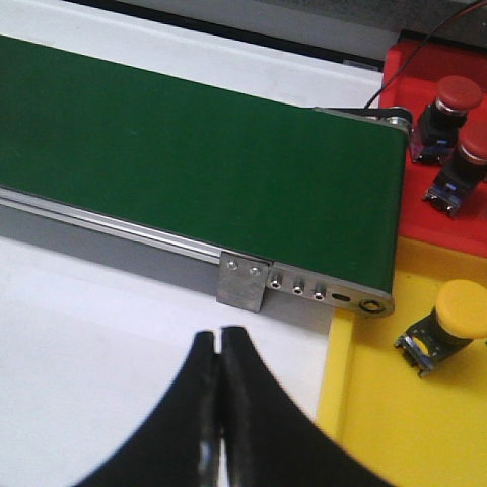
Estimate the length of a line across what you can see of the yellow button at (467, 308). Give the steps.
Real size ≈ 3.6 cm
Endpoints: (467, 280), (467, 338)
Size in the image = 338 - 280 = 58 px
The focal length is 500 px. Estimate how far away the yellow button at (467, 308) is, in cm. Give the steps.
Distance = focal length × real size / size in the image = 500 × 3.6 / 58 = 31.0 cm
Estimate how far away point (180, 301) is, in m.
0.378
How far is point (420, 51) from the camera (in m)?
0.513
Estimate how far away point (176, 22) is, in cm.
57.6
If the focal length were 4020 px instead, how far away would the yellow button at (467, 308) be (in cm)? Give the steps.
Distance = focal length × real size / size in the image = 4020 × 3.6 / 58 = 249.5 cm
